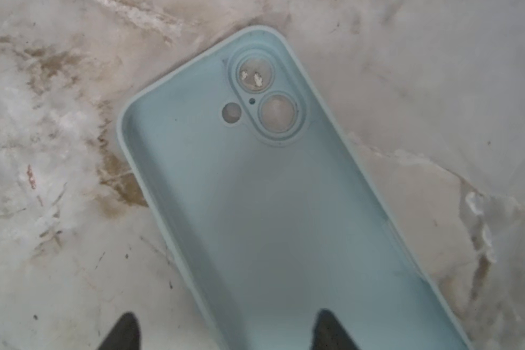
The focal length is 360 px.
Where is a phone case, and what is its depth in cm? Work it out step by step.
Position in the image: (276, 197)
Endpoints: (202, 316), (386, 211)
Apparent size = √((386 − 202)² + (316 − 211)²) = 212 px
Physical size ≈ 7.9 cm
Depth = focal length × physical size / apparent size = 360 × 7.9 / 212 = 13.4 cm
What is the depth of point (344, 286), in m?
0.14
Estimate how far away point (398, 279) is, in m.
0.14
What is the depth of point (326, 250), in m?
0.14
